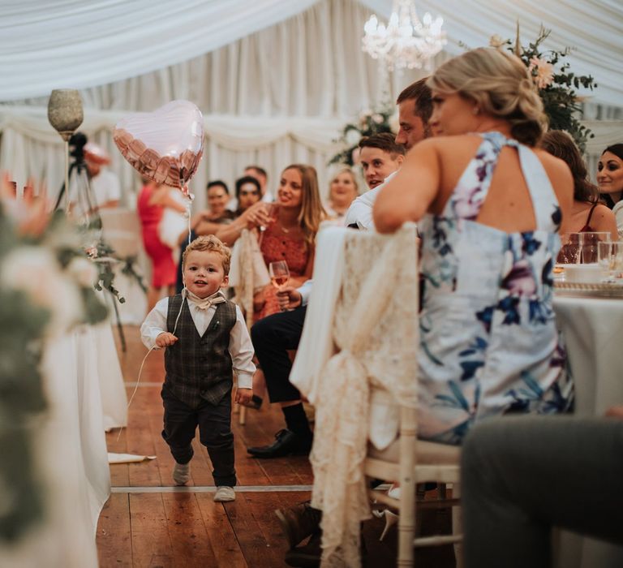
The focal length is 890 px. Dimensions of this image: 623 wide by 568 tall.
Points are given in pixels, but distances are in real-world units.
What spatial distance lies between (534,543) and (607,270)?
1.15 m

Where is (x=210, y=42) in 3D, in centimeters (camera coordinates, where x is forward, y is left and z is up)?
(788, 90, 214)

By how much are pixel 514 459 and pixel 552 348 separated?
518 mm

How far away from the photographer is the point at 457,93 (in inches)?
81.1

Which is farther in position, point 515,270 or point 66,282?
point 515,270

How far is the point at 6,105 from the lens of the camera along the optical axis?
28.2ft

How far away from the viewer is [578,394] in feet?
6.91

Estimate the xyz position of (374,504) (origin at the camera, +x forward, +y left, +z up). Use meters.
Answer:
(3.17, -0.22, -0.79)

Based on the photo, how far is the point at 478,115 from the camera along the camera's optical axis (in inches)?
81.7

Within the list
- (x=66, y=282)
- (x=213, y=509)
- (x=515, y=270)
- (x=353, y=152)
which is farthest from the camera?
(x=353, y=152)

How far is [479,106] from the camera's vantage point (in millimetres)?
2061

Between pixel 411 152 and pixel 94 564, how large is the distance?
121 cm

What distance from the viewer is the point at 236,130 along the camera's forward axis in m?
9.52

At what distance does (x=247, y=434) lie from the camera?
435 cm

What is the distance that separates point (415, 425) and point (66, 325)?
2.84 ft

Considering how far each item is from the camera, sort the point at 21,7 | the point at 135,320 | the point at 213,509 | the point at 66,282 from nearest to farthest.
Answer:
the point at 66,282 → the point at 213,509 → the point at 21,7 → the point at 135,320

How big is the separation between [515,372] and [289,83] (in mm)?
8254

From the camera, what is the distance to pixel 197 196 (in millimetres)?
9578

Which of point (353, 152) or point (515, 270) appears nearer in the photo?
point (515, 270)

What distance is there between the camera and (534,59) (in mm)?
4254

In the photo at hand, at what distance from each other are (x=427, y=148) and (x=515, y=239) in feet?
0.93

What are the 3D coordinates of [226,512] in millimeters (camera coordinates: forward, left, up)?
(3027, 289, -779)

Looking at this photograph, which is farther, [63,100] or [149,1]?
[149,1]
